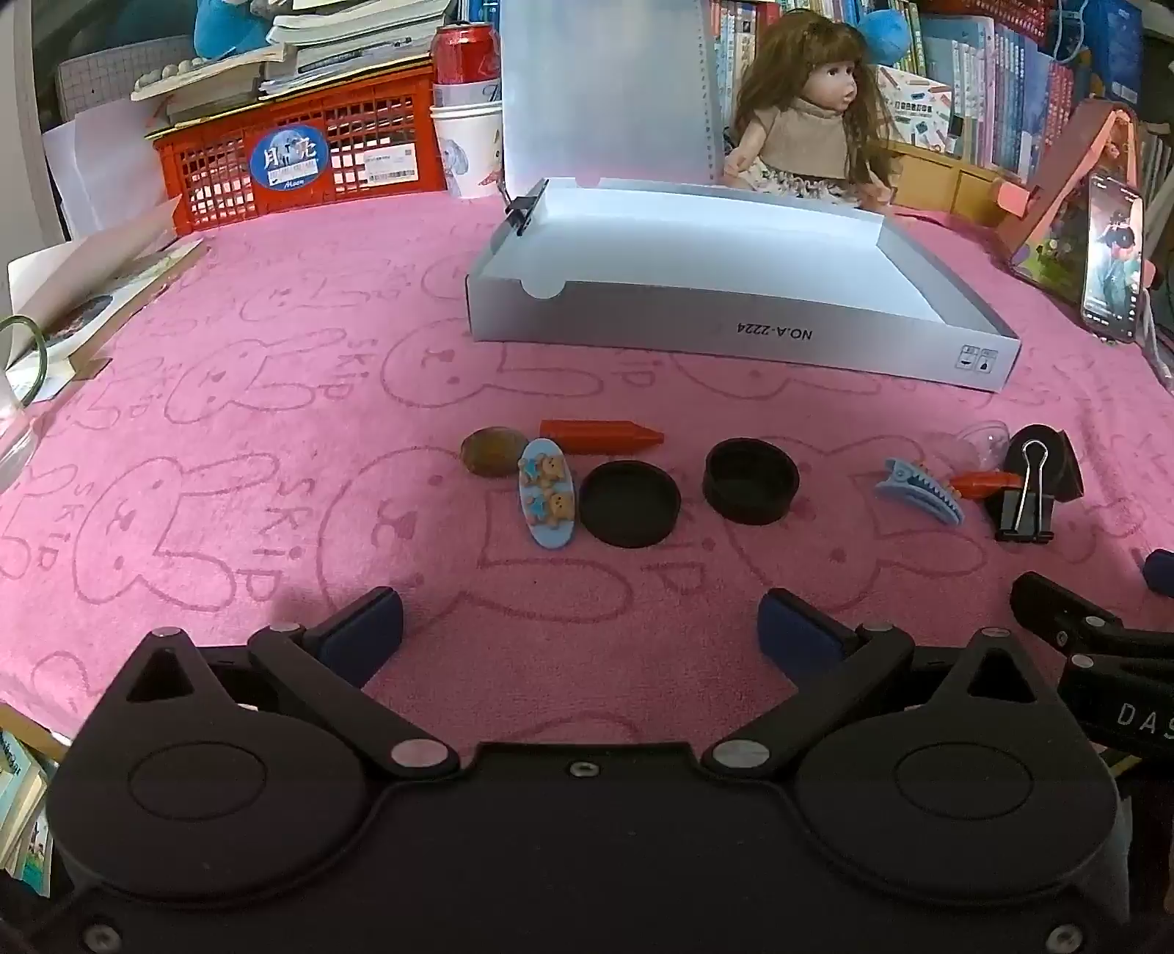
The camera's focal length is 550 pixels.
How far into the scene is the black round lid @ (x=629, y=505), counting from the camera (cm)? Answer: 18.2cm.
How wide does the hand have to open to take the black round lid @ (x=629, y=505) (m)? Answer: 0.034m.
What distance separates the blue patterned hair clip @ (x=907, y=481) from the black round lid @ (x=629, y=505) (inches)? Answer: 4.2in.
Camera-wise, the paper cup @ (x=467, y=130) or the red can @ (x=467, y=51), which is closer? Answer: The red can.
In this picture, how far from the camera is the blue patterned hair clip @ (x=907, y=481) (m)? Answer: 0.182m.
